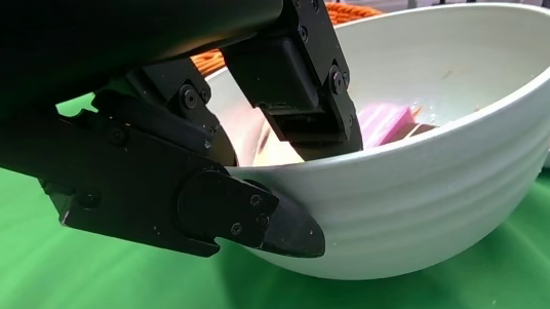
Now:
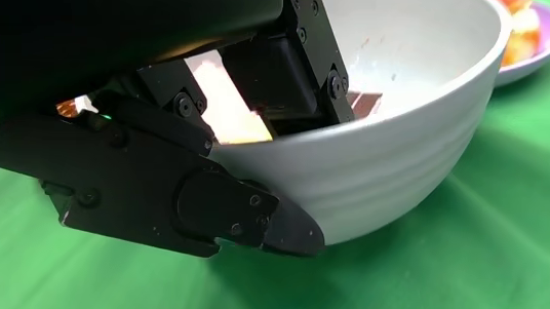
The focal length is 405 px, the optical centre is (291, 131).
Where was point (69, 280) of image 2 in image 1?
[144, 261]
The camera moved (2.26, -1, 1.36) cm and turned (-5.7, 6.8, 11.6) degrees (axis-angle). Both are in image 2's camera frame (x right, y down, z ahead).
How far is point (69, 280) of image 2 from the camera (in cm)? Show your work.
Match in image 1: (144, 261)
Lens distortion: small
Corrected for the turn = (144, 261) rotated by (5.7, -6.8, -11.6) degrees = (119, 255)
Parallax in x = 119 - 69 = 50 px
Pixels from centre = 119 - 291 = -172 px
Depth = (focal length × move right - pixels from centre × move ahead) / parallax = (405 × 2.26 - (-172) × 1.36) / 50 = (915.3 - (-233.92)) / 50 = 1149.22 / 50 = 23.0 cm
